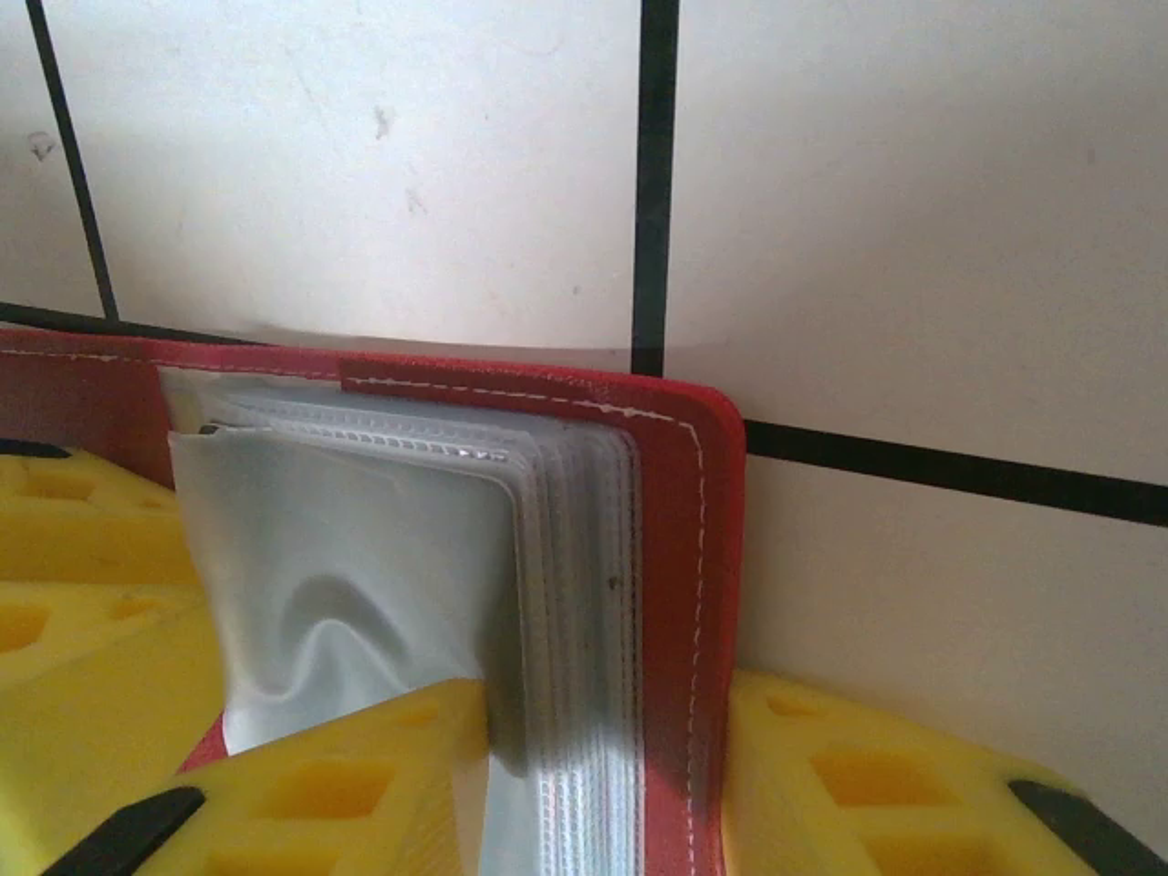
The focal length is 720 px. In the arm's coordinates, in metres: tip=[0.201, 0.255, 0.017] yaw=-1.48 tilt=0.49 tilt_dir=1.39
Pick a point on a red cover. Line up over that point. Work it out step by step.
Red cover: pixel (703, 550)
Spot straight below the gripper: (599, 711)
Gap right in the image ≈ 0.012 m
Gap up in the image ≈ 0.026 m
Image right, in the arm's axes = (cos(yaw), sin(yaw)) = (cos(-1.48), sin(-1.48)) = (0.091, -0.996)
Image up, in the arm's axes = (-sin(yaw), cos(yaw)) = (0.996, 0.091)
Move = gap right · image right + gap up · image up = 0.012 · (0.091, -0.996) + 0.026 · (0.996, 0.091) = (0.027, -0.010) m
Goal = tip + move = (0.201, 0.255) + (0.027, -0.010) = (0.228, 0.245) m
Distance to move = √(0.027² + (-0.010)²) = 0.029 m
Lined up to begin with (within 0.02 m)? 0.029 ≥ 0.02, so no
